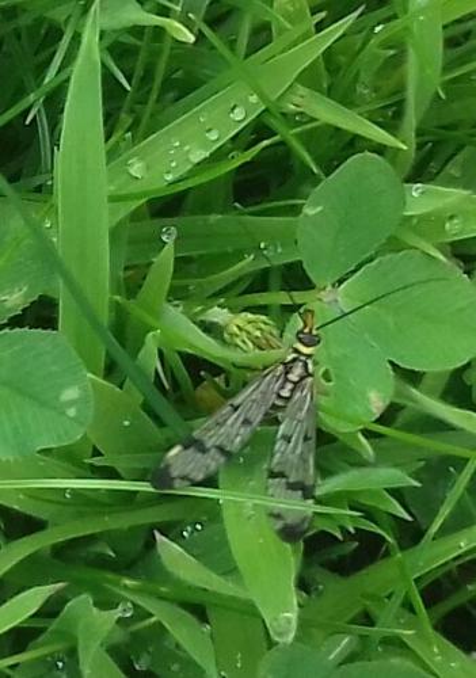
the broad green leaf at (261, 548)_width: 0.004 meters
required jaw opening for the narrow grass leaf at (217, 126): 0.004 meters
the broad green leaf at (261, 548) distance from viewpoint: 0.145 meters
